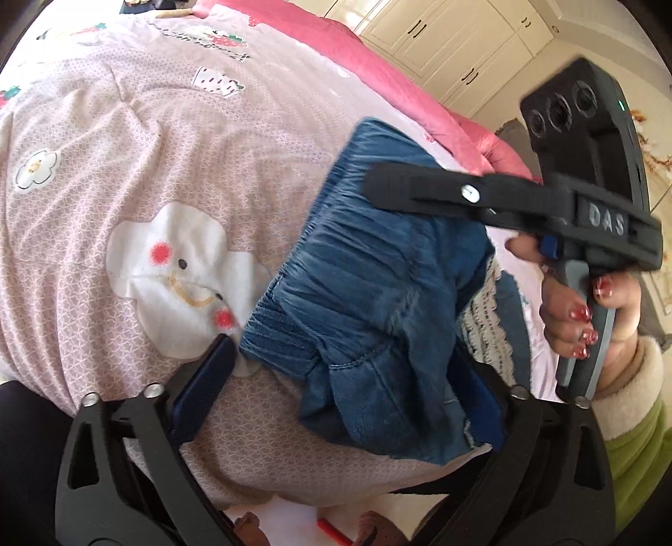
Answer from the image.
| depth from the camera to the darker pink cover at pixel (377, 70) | 58.0 cm |
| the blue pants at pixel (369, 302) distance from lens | 8.7 cm |
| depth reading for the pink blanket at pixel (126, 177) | 10.2 cm |
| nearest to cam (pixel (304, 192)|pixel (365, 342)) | pixel (365, 342) |
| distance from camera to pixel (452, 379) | 9.6 cm |
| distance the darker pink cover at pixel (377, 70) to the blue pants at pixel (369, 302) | 77.0 cm |
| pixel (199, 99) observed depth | 17.7 cm |
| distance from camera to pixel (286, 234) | 15.9 cm |
